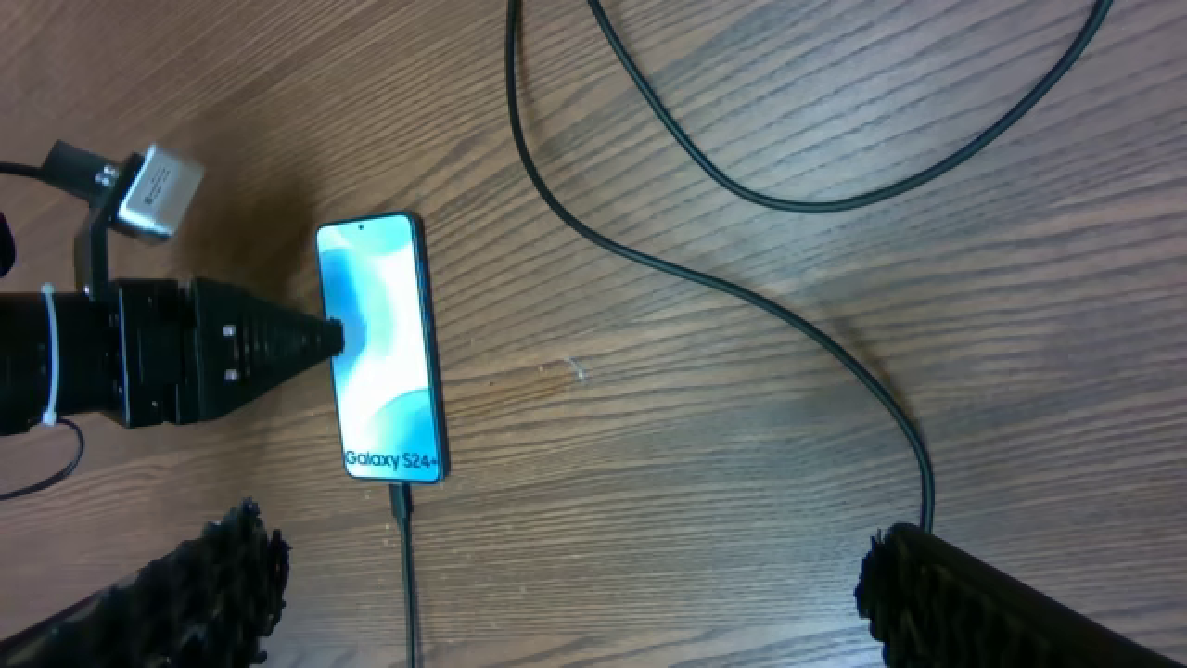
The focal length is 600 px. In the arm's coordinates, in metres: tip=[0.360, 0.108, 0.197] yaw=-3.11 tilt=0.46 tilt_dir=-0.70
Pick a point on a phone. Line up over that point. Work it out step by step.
Phone: pixel (373, 262)
Spot straight below the gripper: (740, 355)
Error right in the picture ≈ -0.209 m
Error up in the picture ≈ 0.041 m
Picture right, in the arm's axes = (cos(yaw), sin(yaw)) = (cos(-3.11), sin(-3.11)) = (-1.000, -0.032)
Picture up, in the arm's axes = (-sin(yaw), cos(yaw)) = (0.032, -1.000)
Move = error right × picture right + error up × picture up = -0.209 × (-1.000, -0.032) + 0.041 × (0.032, -1.000) = (0.210, -0.034) m
Goal = tip + move = (0.360, 0.108) + (0.210, -0.034) = (0.570, 0.074) m
Distance to move = √(0.210² + (-0.034)²) = 0.213 m
Lined up before the move (within 0.02 m)? 0.213 ≥ 0.02, so no
